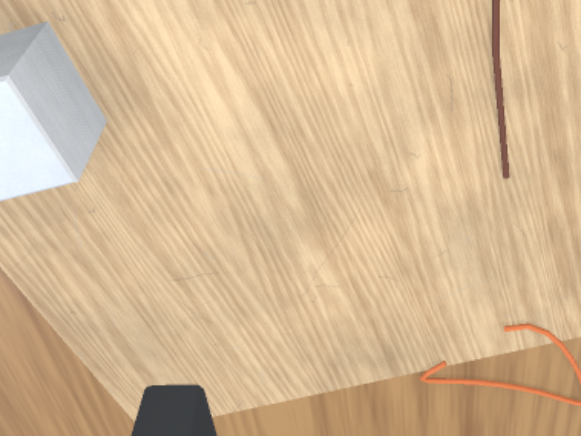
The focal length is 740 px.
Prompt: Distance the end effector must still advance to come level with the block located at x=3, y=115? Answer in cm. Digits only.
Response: 18.0

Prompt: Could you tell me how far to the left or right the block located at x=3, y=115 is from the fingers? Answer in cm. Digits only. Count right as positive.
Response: -14.7

